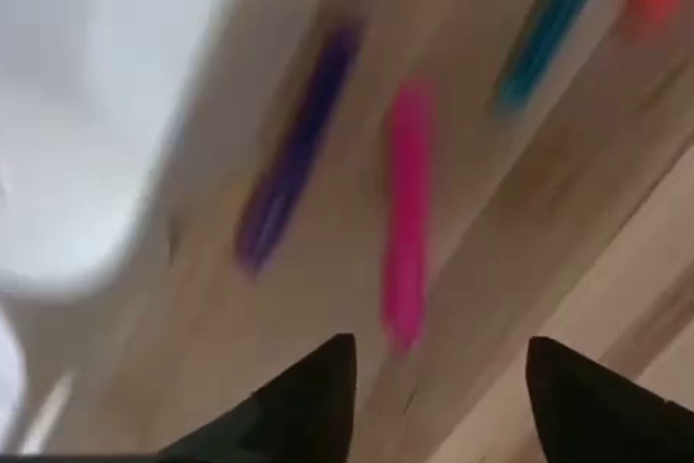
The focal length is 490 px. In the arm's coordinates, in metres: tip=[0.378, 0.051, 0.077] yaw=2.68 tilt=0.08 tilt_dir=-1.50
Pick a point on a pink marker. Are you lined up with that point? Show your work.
Pink marker: at (408, 212)
Going straight down, the gripper lands at: (442, 274)
Error right in the image ≈ -0.012 m
Error up in the image ≈ 0.023 m
Image right, in the arm's axes = (cos(yaw), sin(yaw)) = (cos(2.68), sin(2.68)) = (-0.895, 0.445)
Image up, in the arm's axes = (-sin(yaw), cos(yaw)) = (-0.445, -0.895)
Move = error right × image right + error up × image up = -0.012 × (-0.895, 0.445) + 0.023 × (-0.445, -0.895) = (0.001, -0.026) m
Target = tip + move = (0.378, 0.051) + (0.001, -0.026) = (0.379, 0.025) m
Length of the move = √(0.001² + (-0.026)²) = 0.026 m
Lined up (within 0.02 m)? 0.026 ≥ 0.02, so no
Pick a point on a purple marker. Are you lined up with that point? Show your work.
Purple marker: at (294, 144)
Going straight down, the gripper lands at: (442, 274)
Error right in the image ≈ -0.050 m
Error up in the image ≈ 0.045 m
Image right, in the arm's axes = (cos(yaw), sin(yaw)) = (cos(2.68), sin(2.68)) = (-0.895, 0.445)
Image up, in the arm's axes = (-sin(yaw), cos(yaw)) = (-0.445, -0.895)
Move = error right × image right + error up × image up = -0.050 × (-0.895, 0.445) + 0.045 × (-0.445, -0.895) = (0.025, -0.063) m
Target = tip + move = (0.378, 0.051) + (0.025, -0.063) = (0.403, -0.012) m
Length of the move = √(0.025² + (-0.063)²) = 0.068 m
Lined up (within 0.02 m)? 0.068 ≥ 0.02, so no
